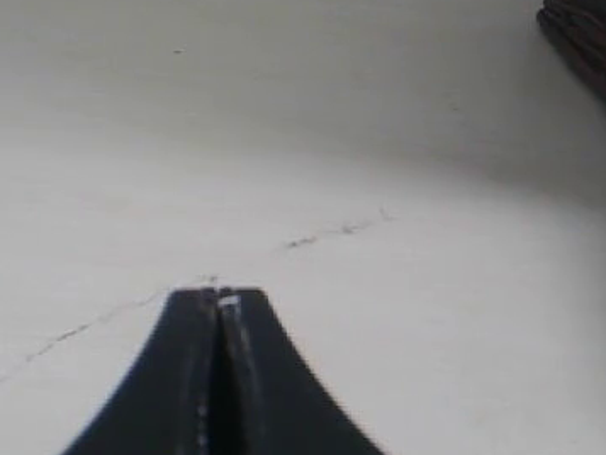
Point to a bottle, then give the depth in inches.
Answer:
Can't see any bottle.
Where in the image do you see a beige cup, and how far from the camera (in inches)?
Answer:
Can't see any beige cup.
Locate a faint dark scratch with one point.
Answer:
(333, 233)
